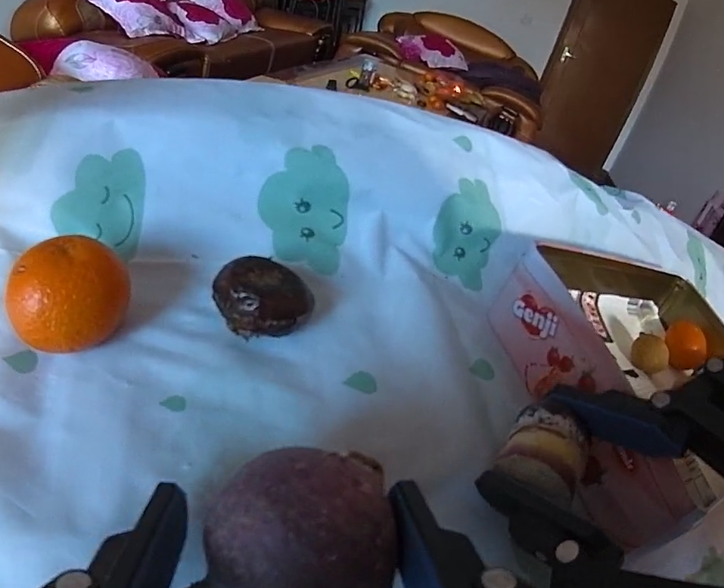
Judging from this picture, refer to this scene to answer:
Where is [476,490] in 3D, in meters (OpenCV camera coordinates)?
(0.044, 0.070, 0.157)

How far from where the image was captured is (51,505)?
0.101m

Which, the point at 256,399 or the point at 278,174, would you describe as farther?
the point at 278,174

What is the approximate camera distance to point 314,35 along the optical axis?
117.34 inches

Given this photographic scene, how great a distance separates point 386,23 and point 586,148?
215.6 cm

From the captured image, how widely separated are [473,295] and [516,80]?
3.648 m

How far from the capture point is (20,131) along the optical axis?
166 millimetres

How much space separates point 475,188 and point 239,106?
134 mm

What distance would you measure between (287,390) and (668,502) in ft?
0.503

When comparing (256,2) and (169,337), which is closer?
(169,337)

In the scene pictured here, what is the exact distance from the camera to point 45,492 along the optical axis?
103mm

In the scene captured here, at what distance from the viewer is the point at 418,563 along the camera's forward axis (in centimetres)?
8.2

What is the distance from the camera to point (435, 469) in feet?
0.520

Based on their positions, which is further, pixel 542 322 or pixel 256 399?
pixel 542 322

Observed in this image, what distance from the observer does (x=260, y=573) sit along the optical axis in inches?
3.02

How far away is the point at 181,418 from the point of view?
140 millimetres

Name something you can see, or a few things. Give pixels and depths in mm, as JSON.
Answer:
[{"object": "cloud-print tablecloth", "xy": [222, 405], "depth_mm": 150}, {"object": "passion fruit", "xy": [302, 545], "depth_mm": 79}]

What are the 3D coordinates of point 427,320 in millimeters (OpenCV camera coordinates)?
(31, 12, 217)
